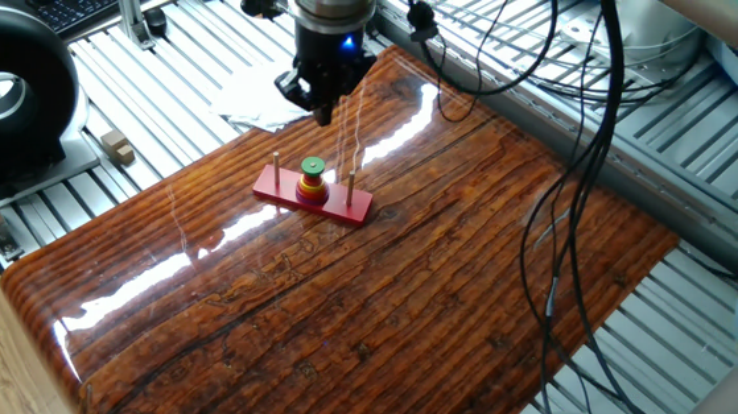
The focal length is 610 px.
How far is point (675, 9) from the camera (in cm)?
38.2
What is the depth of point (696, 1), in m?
0.359
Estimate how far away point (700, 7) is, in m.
0.359
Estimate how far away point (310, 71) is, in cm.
67.3
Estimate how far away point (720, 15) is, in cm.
35.0
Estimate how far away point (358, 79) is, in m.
0.725
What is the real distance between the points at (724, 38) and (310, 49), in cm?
37.5
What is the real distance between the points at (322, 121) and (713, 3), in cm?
46.3
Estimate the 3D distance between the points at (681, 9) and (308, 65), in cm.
37.3
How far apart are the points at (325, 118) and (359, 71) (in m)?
0.073
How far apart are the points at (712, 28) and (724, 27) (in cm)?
1.1
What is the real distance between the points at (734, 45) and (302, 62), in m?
0.403
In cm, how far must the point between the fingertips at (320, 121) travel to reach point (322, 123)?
1.4
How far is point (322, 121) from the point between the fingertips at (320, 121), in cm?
1.6
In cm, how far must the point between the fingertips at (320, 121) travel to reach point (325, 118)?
1.9
